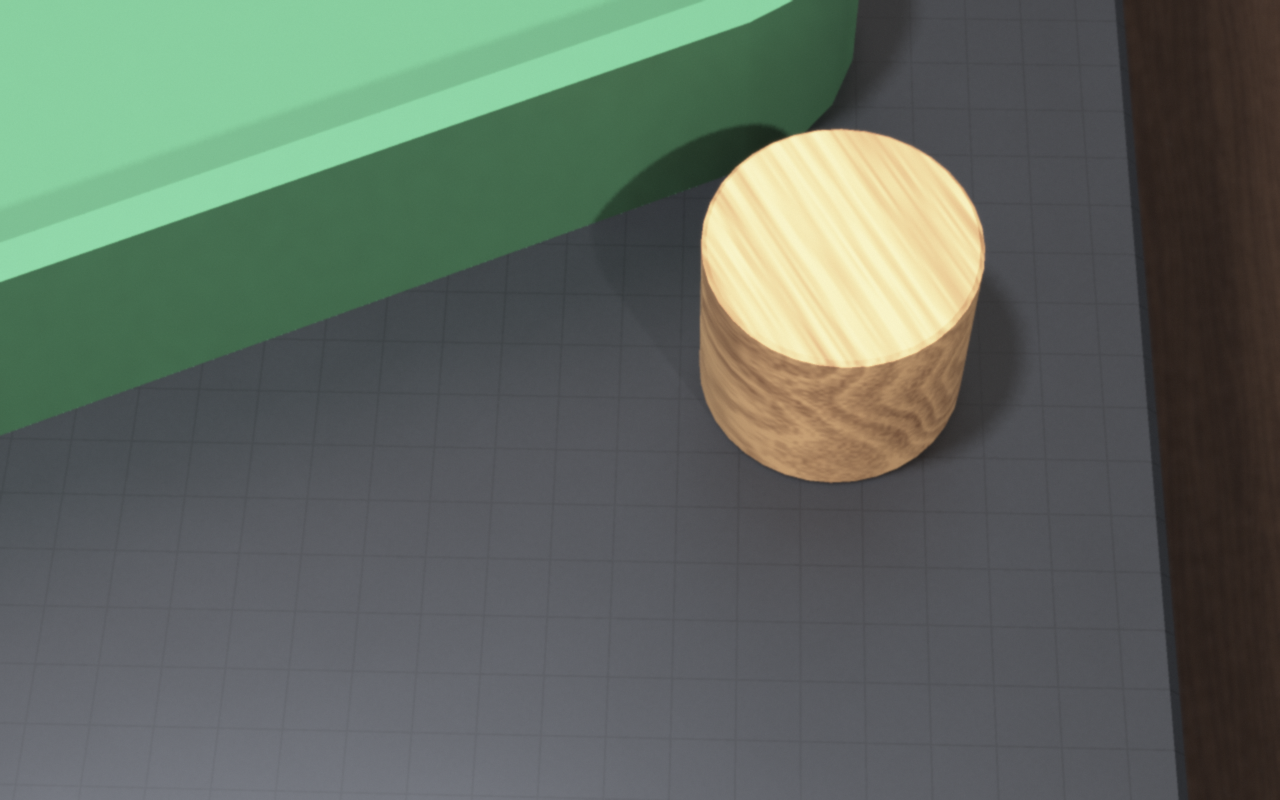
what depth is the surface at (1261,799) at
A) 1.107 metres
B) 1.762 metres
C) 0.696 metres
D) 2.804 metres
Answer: A)
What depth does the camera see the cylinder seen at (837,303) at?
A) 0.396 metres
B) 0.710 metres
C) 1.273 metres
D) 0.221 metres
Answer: A)
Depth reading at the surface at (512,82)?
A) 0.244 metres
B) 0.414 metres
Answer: B)
